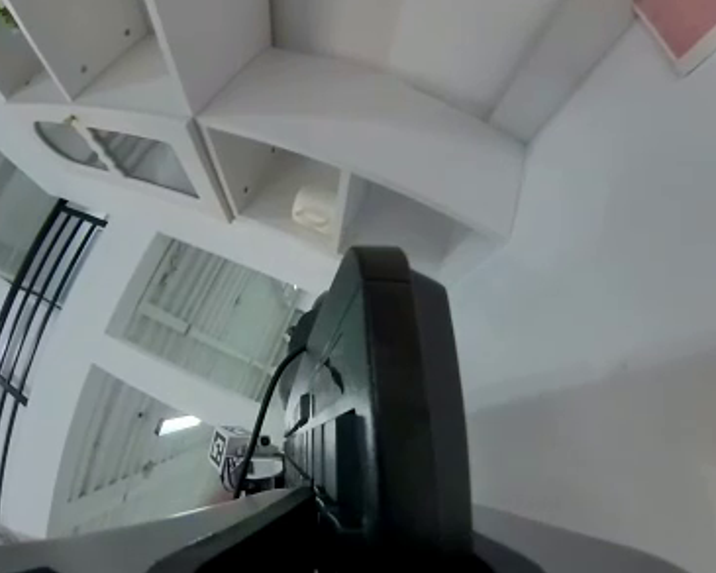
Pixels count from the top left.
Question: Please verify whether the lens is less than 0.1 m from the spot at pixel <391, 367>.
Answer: Yes

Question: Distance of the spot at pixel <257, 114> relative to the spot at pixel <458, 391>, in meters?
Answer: 0.334 m

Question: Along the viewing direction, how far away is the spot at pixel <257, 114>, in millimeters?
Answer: 296 mm

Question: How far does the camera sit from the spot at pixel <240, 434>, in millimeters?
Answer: 421 mm

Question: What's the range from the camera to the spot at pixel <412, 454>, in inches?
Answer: 2.2 in

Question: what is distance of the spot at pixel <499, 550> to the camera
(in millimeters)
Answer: 51 mm

